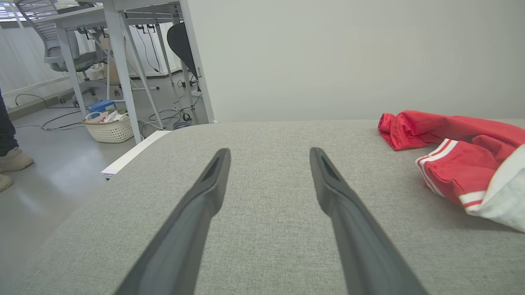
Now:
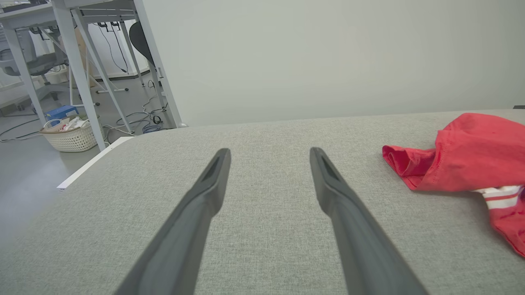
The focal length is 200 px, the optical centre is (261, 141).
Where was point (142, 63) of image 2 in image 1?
[173, 64]
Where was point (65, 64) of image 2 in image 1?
[104, 62]
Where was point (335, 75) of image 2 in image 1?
[367, 79]
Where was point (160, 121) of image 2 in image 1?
[189, 118]
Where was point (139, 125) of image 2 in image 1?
[169, 121]
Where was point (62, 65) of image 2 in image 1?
[101, 63]
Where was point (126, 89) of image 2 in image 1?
[157, 88]
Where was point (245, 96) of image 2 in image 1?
[276, 96]
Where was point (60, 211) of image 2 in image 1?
[121, 187]
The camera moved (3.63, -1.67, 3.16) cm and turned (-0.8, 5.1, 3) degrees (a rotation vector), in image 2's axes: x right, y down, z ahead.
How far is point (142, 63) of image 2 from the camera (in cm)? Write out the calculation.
Same point in image 1: (173, 64)
Lens distortion: small
Corrected for the turn = (173, 64) rotated by (0.8, -5.1, -3) degrees = (146, 63)
Disparity in x = 146 - 142 = 4 px, too small to triangulate
Estimated depth ~ 257.0 cm
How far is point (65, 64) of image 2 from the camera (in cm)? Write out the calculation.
Same point in image 1: (104, 62)
Lens distortion: too large to triangulate
Estimated depth ~ 193.5 cm
